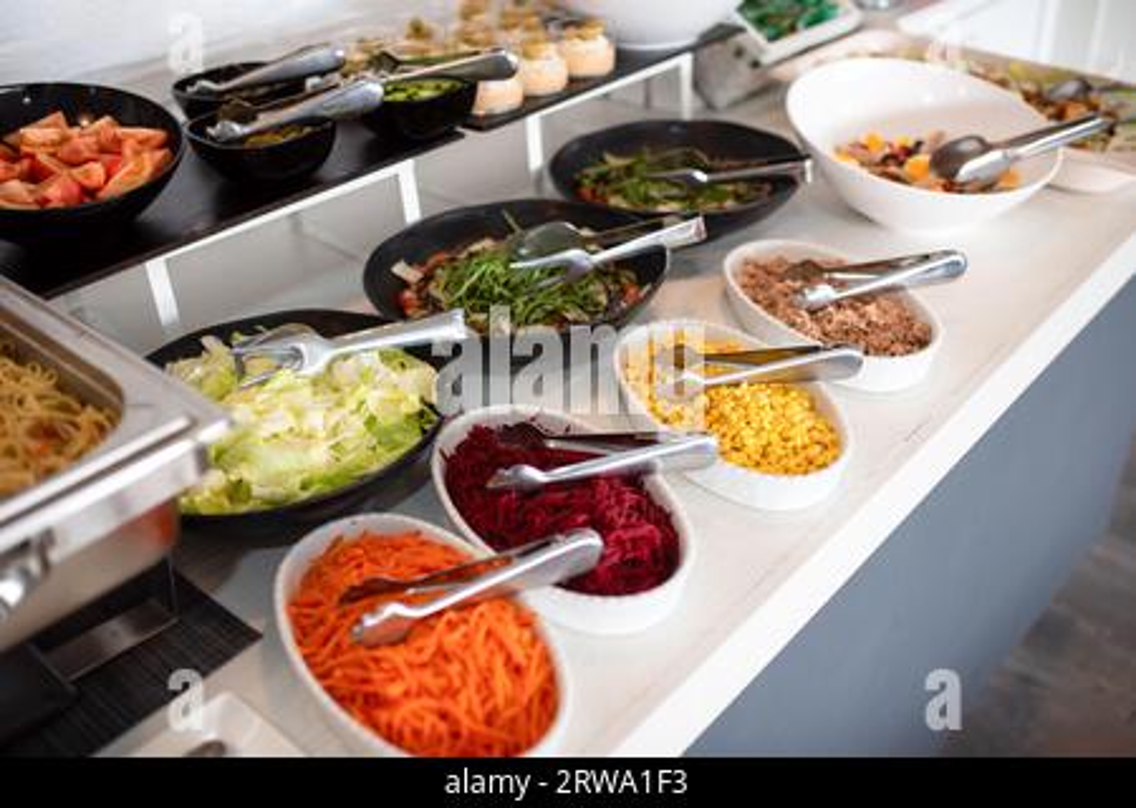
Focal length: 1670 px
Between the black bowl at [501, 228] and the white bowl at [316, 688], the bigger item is the black bowl.
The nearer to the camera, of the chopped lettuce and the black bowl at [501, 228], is the chopped lettuce.
